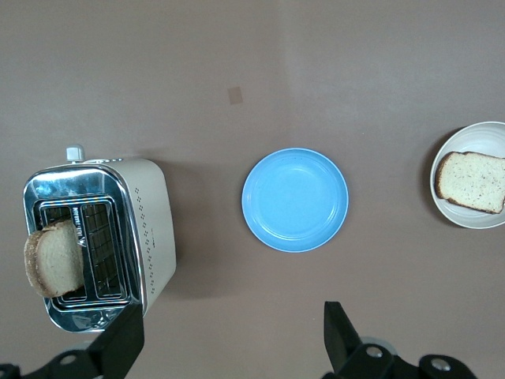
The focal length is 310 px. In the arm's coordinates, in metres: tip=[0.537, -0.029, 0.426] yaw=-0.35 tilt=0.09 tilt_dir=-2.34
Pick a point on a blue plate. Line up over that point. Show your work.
Blue plate: pixel (295, 195)
Where the gripper would land: (257, 187)
Gap right in the image ≈ 0.072 m
Gap up in the image ≈ -0.015 m
Image right, in the arm's axes = (cos(yaw), sin(yaw)) = (cos(-0.35), sin(-0.35)) = (0.939, -0.343)
Image up, in the arm's axes = (-sin(yaw), cos(yaw)) = (0.343, 0.939)
Move = gap right × image right + gap up × image up = 0.072 × (0.939, -0.343) + (-0.015) × (0.343, 0.939) = (0.062, -0.039) m
Goal = tip + move = (0.537, -0.029) + (0.062, -0.039) = (0.599, -0.068) m
Length of the move = √(0.062² + (-0.039)²) = 0.073 m
Already lined up (within 0.02 m)? 0.073 ≥ 0.02, so no
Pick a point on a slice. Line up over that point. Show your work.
Slice: pixel (53, 256)
Where the gripper would land: (257, 187)
Gap right in the image ≈ -0.269 m
Gap up in the image ≈ -0.057 m
Image right, in the arm's axes = (cos(yaw), sin(yaw)) = (cos(-0.35), sin(-0.35)) = (0.939, -0.343)
Image up, in the arm's axes = (-sin(yaw), cos(yaw)) = (0.343, 0.939)
Move = gap right × image right + gap up × image up = -0.269 × (0.939, -0.343) + (-0.057) × (0.343, 0.939) = (-0.272, 0.039) m
Goal = tip + move = (0.537, -0.029) + (-0.272, 0.039) = (0.265, 0.010) m
Length of the move = √((-0.272)² + 0.039²) = 0.275 m
Already lined up (within 0.02 m)? 0.275 ≥ 0.02, so no
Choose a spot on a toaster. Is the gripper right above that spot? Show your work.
Toaster: pixel (114, 200)
Where the gripper would land: (257, 187)
Gap right in the image ≈ -0.191 m
Gap up in the image ≈ 0.012 m, after correcting for the viewing angle (in raw pixels, the point is below the landing spot)
Image right, in the arm's axes = (cos(yaw), sin(yaw)) = (cos(-0.35), sin(-0.35)) = (0.939, -0.343)
Image up, in the arm's axes = (-sin(yaw), cos(yaw)) = (0.343, 0.939)
Move = gap right × image right + gap up × image up = -0.191 × (0.939, -0.343) + 0.012 × (0.343, 0.939) = (-0.175, 0.077) m
Goal = tip + move = (0.537, -0.029) + (-0.175, 0.077) = (0.362, 0.048) m
Length of the move = √((-0.175)² + 0.077²) = 0.191 m
Lined up (within 0.02 m)? 0.191 ≥ 0.02, so no
